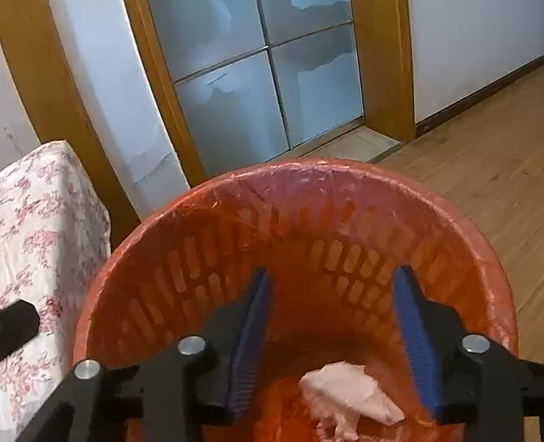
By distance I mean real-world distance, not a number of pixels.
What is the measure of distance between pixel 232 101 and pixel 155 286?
4.081ft

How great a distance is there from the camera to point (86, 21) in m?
0.760

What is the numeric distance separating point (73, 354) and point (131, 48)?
2.928 ft

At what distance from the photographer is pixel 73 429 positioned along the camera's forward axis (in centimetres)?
5.7

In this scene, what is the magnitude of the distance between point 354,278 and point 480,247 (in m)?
0.176

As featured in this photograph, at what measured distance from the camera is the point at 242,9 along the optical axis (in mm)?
1222

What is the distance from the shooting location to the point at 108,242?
17.81 inches

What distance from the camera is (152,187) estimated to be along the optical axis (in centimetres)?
110.6

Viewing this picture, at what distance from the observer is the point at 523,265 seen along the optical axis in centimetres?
95.0

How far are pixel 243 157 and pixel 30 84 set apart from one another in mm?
984

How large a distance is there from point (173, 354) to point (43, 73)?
0.987 m

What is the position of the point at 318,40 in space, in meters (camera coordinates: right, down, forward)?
(0.187, -0.795, 1.446)

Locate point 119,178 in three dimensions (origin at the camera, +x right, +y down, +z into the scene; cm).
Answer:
(-47.2, -12.1, 103.7)

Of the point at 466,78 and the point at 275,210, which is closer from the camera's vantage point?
the point at 275,210

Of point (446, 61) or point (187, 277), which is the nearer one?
point (187, 277)

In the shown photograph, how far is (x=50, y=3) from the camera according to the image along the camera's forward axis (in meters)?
0.682

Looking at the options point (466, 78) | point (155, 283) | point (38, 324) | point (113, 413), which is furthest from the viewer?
point (466, 78)

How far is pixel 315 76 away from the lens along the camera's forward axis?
1.535 metres

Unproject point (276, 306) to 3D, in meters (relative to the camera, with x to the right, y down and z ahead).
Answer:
(0.004, 0.093, 0.387)

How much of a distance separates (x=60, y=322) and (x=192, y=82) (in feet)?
4.055

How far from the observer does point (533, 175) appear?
4.031 ft

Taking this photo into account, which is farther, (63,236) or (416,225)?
(63,236)

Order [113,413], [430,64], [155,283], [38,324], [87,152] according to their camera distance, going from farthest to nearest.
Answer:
[430,64] → [87,152] → [155,283] → [38,324] → [113,413]
